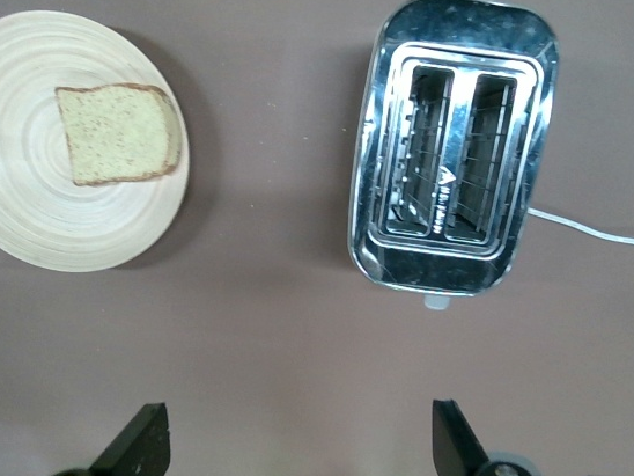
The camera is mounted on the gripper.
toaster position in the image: column 456, row 185
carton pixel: no carton in view
